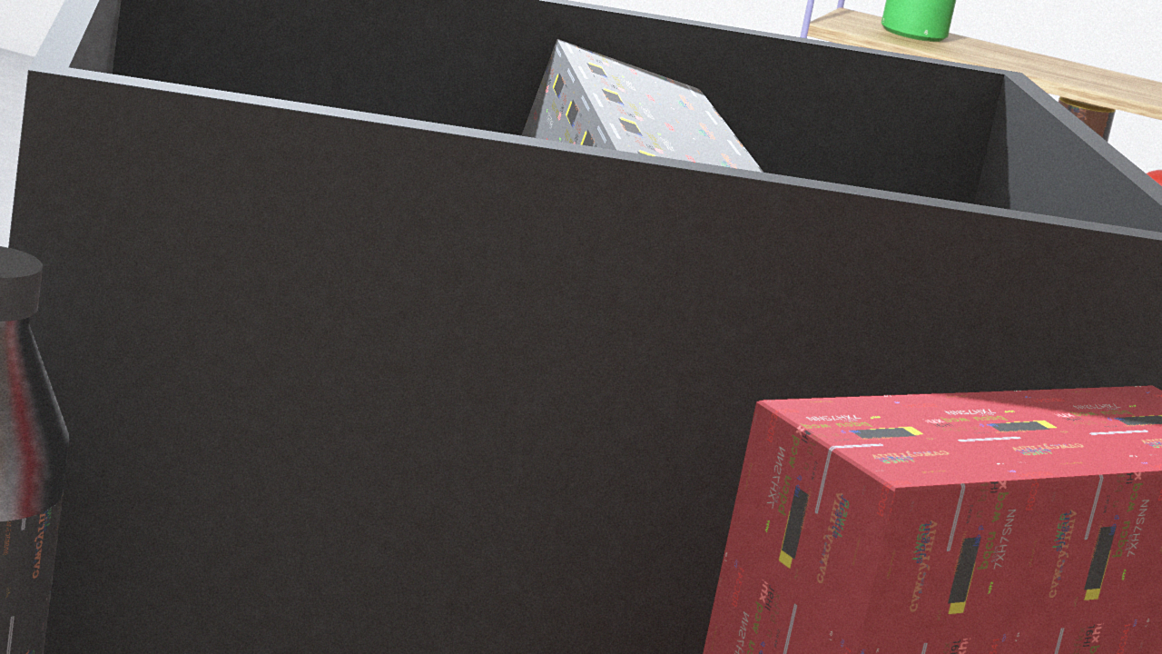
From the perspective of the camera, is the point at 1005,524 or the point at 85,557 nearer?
the point at 1005,524

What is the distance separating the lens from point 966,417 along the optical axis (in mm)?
695

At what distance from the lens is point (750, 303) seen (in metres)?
0.760

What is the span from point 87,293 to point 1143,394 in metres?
0.324

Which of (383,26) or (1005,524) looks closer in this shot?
(1005,524)

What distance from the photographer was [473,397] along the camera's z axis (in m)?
0.761

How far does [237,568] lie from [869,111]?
1.198 ft

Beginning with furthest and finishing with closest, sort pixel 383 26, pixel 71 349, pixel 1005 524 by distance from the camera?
pixel 383 26 → pixel 71 349 → pixel 1005 524

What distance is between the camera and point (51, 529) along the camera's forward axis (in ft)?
2.334

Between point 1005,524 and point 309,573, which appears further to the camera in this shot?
point 309,573

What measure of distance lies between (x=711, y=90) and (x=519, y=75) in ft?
0.258

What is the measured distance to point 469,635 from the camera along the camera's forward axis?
2.581ft

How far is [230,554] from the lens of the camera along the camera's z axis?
770 mm

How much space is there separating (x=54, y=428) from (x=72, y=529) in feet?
0.222

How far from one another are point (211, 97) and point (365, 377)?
99 millimetres

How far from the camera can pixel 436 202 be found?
740mm

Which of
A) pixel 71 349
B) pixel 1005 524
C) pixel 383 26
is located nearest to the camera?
pixel 1005 524

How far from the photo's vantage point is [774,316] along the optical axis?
0.762 meters

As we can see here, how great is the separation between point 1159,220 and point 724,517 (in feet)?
0.590

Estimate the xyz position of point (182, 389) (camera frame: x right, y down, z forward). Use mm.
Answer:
(-123, 19, 751)

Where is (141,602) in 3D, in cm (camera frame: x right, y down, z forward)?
(-13.9, 8.7, 77.2)

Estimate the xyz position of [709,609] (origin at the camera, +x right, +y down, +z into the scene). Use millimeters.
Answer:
(42, 92, 792)

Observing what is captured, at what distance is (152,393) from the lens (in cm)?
75.0
